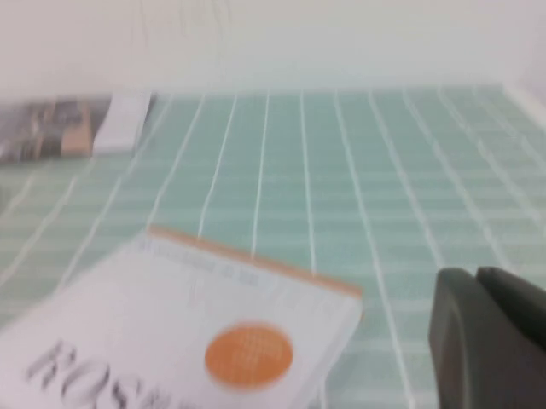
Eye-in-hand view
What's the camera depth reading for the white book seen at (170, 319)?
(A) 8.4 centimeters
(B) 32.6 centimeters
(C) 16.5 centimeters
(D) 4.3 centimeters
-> (B) 32.6 centimeters
